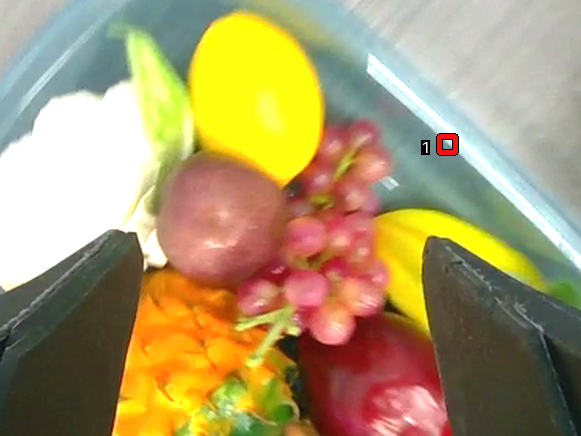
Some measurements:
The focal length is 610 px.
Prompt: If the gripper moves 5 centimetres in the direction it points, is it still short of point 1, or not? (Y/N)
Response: Y

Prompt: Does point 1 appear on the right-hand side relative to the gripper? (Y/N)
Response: Y

